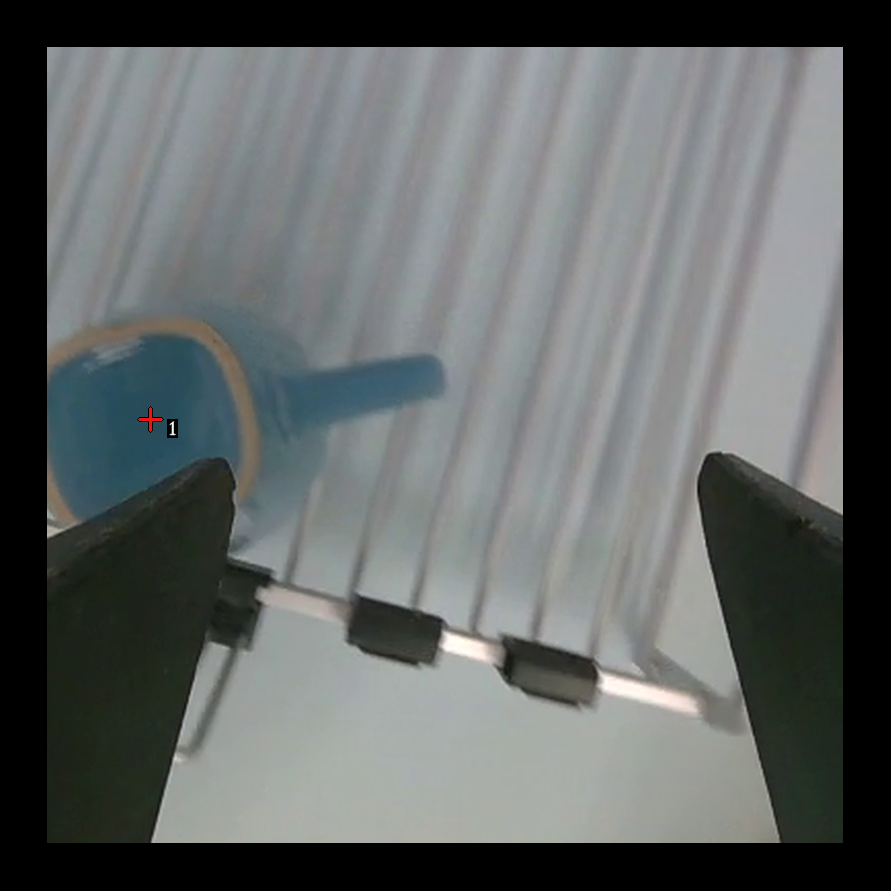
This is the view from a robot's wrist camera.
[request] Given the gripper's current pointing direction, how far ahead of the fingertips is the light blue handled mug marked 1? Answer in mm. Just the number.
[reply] 27
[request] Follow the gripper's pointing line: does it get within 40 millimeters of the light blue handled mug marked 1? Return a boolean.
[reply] false
